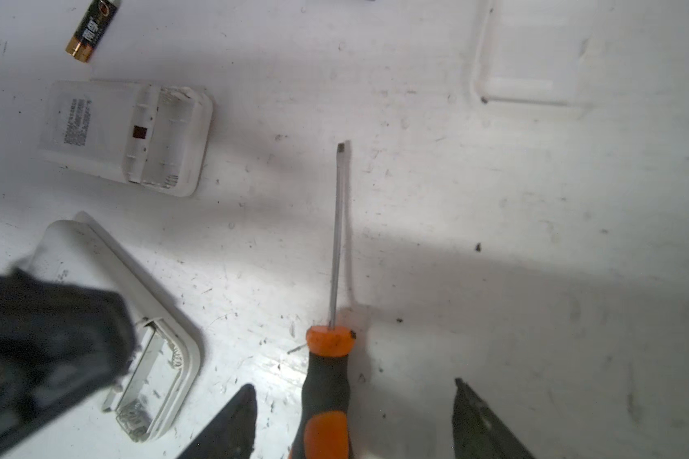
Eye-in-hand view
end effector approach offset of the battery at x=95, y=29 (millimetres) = 162
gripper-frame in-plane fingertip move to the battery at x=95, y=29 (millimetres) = left: 171; up: 123
